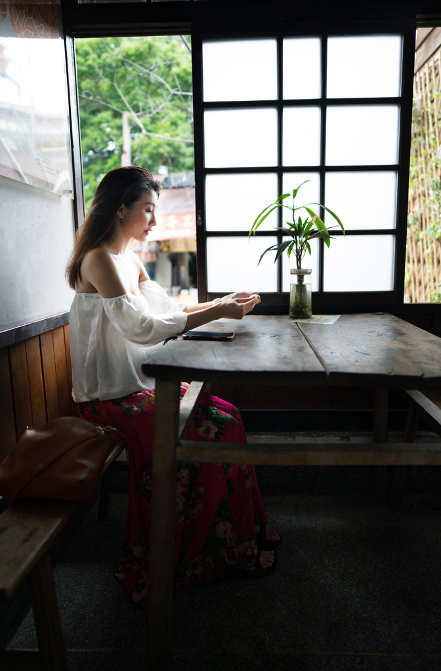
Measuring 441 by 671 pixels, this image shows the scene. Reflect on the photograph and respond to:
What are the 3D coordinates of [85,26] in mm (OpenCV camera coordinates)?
(-632, -1451, 2041)

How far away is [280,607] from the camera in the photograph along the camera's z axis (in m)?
1.37

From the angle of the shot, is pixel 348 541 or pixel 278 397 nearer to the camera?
pixel 348 541

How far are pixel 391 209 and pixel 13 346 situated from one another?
1.84 metres

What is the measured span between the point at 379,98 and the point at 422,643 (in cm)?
219

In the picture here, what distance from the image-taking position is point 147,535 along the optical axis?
1471 mm

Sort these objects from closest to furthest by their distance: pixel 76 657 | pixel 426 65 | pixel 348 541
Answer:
pixel 76 657
pixel 348 541
pixel 426 65

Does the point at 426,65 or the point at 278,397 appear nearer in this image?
the point at 278,397

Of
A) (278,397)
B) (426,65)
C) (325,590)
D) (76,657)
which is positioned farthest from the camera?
(426,65)

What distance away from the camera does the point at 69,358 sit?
202cm

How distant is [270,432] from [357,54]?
6.17 ft

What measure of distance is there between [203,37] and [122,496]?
2.22 meters

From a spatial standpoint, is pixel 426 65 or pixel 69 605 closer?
pixel 69 605

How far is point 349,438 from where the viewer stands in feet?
7.09

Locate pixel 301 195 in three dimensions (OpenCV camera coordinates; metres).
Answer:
(0.40, -0.70, 2.17)

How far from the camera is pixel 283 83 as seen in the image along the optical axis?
2096mm

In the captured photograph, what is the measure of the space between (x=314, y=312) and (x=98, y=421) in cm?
117

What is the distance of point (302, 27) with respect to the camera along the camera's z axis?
2018 mm

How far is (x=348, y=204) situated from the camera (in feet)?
7.20

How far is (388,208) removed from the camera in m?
2.19

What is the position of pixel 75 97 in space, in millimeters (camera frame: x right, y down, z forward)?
(-700, -1155, 2107)

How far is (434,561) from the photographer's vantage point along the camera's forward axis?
1.60 meters

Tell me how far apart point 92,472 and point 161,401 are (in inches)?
10.3
